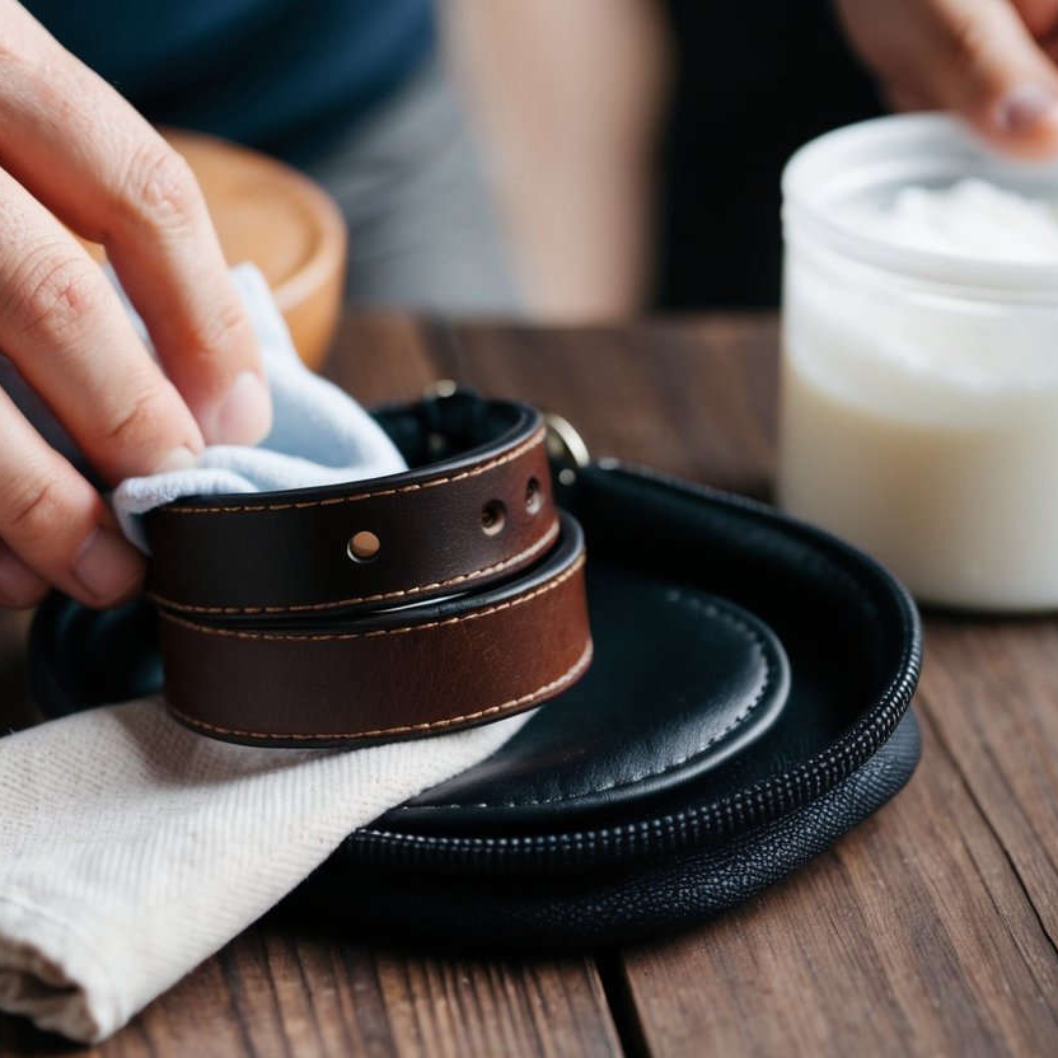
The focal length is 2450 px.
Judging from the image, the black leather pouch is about 0.157 metres long.
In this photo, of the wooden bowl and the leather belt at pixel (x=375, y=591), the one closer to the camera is the leather belt.
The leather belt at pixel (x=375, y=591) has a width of 0.077 metres.
